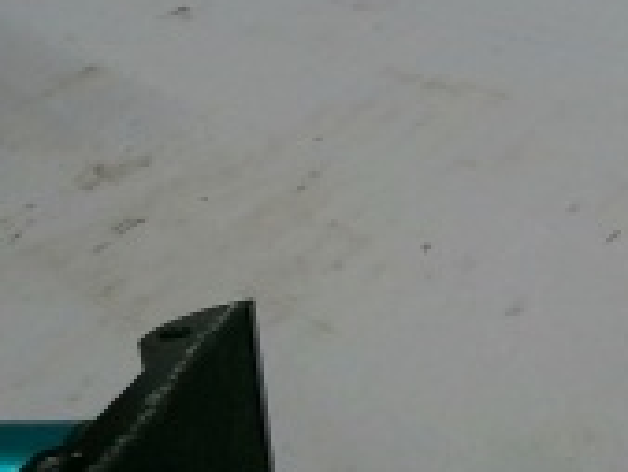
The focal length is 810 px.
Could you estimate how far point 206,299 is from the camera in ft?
0.648

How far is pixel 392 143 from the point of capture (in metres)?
0.234

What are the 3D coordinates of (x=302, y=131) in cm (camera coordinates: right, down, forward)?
(-0.2, -3.1, 25.1)

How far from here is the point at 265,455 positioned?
101 mm

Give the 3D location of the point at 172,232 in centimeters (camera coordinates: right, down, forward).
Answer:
(-3.5, -0.1, 22.3)

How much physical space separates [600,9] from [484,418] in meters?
0.183

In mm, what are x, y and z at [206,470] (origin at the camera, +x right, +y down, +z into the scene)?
(-11, 24, 85)

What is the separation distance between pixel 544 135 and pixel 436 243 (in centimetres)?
5.3

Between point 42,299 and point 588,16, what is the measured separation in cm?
19.2

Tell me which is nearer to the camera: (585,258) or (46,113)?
(585,258)

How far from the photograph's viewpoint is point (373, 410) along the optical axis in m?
0.158

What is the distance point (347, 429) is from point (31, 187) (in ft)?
0.465

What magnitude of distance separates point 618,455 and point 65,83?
242 millimetres

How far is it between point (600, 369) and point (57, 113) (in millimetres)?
208

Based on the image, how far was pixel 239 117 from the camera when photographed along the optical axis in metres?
0.266

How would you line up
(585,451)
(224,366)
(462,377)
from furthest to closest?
(462,377), (585,451), (224,366)

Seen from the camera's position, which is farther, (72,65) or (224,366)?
(72,65)

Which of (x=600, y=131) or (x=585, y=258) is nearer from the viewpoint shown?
(x=585, y=258)

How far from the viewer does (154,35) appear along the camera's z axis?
0.332m

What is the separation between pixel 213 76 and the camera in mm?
292

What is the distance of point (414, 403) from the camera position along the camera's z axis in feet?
0.516

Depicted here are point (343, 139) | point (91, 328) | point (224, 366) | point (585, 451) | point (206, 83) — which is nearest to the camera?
point (224, 366)

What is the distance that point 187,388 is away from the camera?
84 mm
